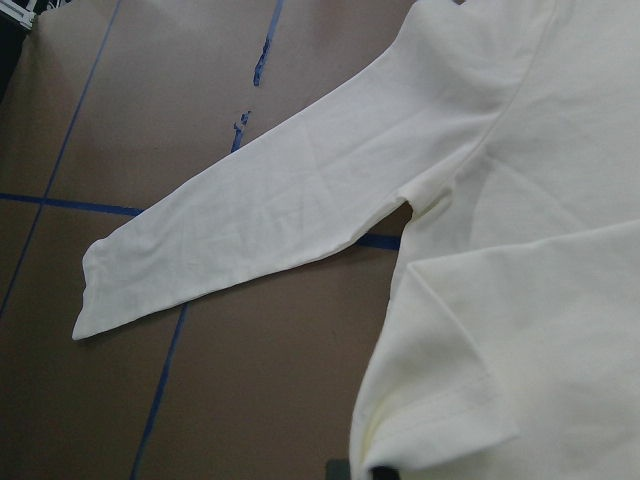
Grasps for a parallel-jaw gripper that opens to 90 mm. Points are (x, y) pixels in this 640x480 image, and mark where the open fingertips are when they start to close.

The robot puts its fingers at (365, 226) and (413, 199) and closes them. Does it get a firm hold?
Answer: No

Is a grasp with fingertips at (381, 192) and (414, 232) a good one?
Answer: Yes

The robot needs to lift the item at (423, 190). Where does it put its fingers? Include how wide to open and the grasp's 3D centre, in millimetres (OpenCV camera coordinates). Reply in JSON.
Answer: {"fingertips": [[385, 193], [403, 226]], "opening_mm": 31, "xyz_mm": [51, -20, 321]}

